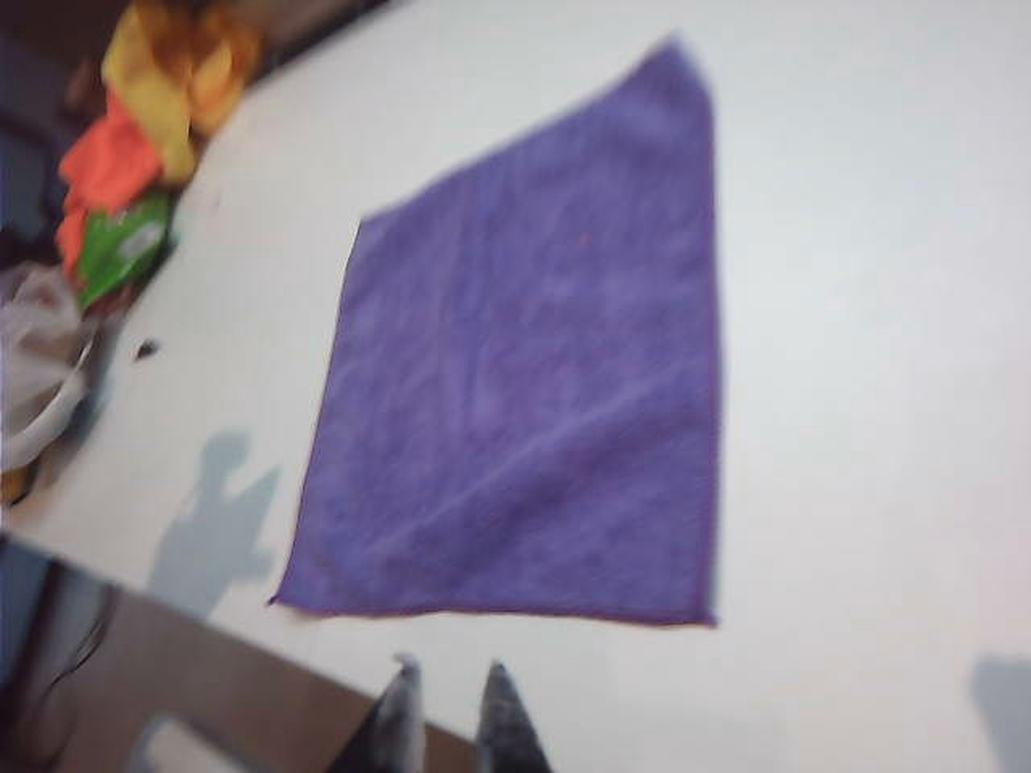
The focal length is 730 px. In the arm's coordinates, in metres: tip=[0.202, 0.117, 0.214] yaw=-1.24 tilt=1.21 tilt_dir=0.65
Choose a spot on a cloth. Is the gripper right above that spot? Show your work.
Cloth: pixel (548, 417)
Spot straight below the gripper: (904, 766)
Gap right in the picture ≈ -0.125 m
Gap up in the picture ≈ 0.154 m
Picture right, in the arm's axes = (cos(yaw), sin(yaw)) = (cos(-1.24), sin(-1.24)) = (0.325, -0.946)
Picture up, in the arm's axes = (-sin(yaw), cos(yaw)) = (0.946, 0.325)
Move = gap right · picture right + gap up · picture up = -0.125 · (0.325, -0.946) + 0.154 · (0.946, 0.325) = (0.105, 0.168) m
Target = tip + move = (0.202, 0.117) + (0.105, 0.168) = (0.307, 0.285) m
Length of the move = √(0.105² + 0.168²) = 0.198 m
Lined up (within 0.02 m)? 0.198 ≥ 0.02, so no
